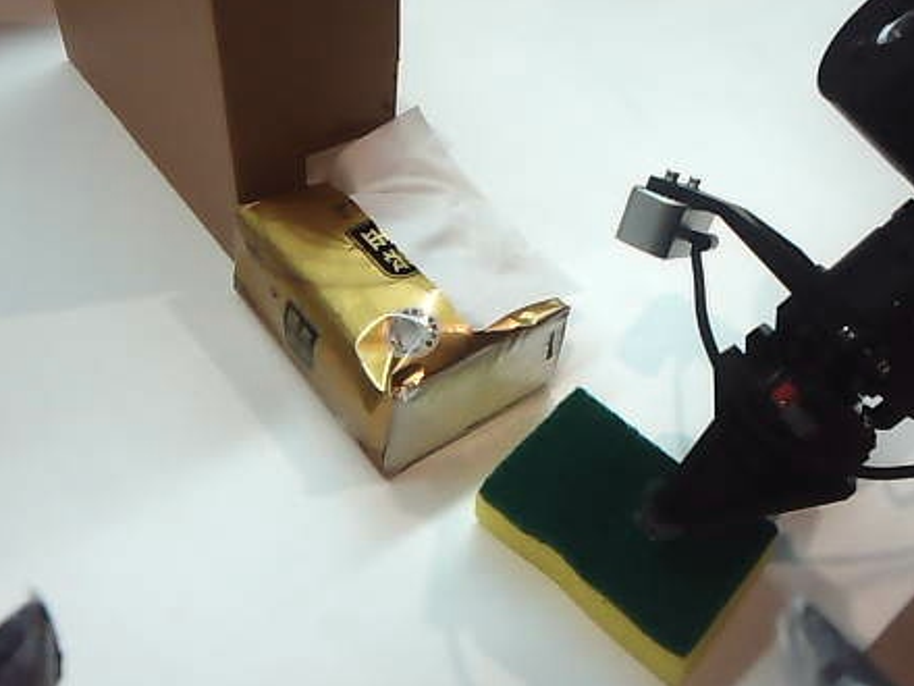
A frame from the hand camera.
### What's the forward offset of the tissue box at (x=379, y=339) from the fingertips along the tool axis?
26.3 centimeters

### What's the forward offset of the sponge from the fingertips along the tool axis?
22.5 centimeters

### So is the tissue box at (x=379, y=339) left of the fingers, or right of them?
Left

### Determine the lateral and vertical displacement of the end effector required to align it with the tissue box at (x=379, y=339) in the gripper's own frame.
Left 4.8 centimeters / down 14.0 centimeters

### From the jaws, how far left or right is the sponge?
Right 2.9 centimeters

